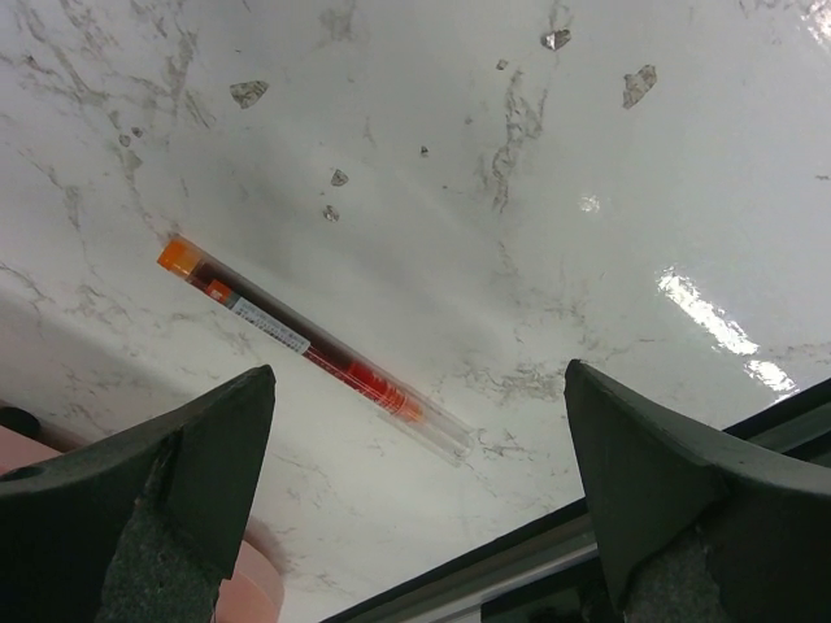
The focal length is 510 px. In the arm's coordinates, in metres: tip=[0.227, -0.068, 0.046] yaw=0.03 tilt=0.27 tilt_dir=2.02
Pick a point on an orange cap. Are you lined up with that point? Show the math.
Orange cap: pixel (179, 256)
Spot straight below the gripper: (430, 302)
Error right in the image ≈ -0.083 m
Error up in the image ≈ 0.020 m
Image right, in the arm's axes = (cos(yaw), sin(yaw)) = (cos(0.03), sin(0.03)) = (1.000, 0.030)
Image up, in the arm's axes = (-sin(yaw), cos(yaw)) = (-0.030, 1.000)
Move = error right · image right + error up · image up = -0.083 · (1.000, 0.030) + 0.020 · (-0.030, 1.000) = (-0.084, 0.018) m
Goal = tip + move = (0.227, -0.068) + (-0.084, 0.018) = (0.143, -0.050) m
Distance to move = √((-0.084)² + 0.018²) = 0.086 m
Lined up (within 0.02 m)? 0.086 ≥ 0.02, so no
